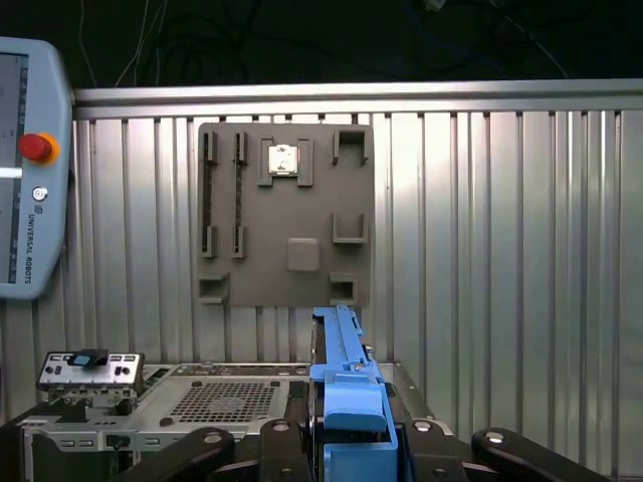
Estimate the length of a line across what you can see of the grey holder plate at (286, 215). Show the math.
True size: about 21.9 cm
Edges: (283, 306), (287, 123)
Size in pixels = sqrt((287 - 283)^2 + (306 - 123)^2) = 183 px
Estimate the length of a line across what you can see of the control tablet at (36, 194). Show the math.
True size: about 29.2 cm
Edges: (36, 40), (36, 297)
Size in pixels = 297 - 40 = 257 px
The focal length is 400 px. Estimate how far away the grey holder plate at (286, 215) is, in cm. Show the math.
Depth = focal length * true size / size in pixels = 400 * 21.9 / 183 = 47.9 cm
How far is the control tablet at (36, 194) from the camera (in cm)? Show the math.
Depth = focal length * true size / size in pixels = 400 * 29.2 / 257 = 45.4 cm
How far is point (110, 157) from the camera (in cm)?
48.1
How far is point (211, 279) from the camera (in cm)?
44.2
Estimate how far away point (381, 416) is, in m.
0.110
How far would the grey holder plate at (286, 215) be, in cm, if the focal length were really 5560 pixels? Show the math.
Depth = focal length * true size / size in pixels = 5560 * 21.9 / 183 = 665.4 cm
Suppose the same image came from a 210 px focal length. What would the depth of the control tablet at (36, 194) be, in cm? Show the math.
Depth = focal length * true size / size in pixels = 210 * 29.2 / 257 = 23.9 cm
